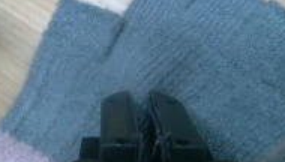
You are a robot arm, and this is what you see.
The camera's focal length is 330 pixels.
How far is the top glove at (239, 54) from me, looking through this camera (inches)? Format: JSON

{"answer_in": 4.2}

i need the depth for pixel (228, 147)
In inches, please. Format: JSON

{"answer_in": 4.0}

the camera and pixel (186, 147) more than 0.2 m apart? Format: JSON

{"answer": false}

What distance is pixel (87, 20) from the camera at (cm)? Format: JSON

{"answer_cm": 12.6}

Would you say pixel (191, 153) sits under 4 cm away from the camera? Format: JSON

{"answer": false}

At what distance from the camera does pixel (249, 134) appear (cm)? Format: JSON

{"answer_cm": 10.2}

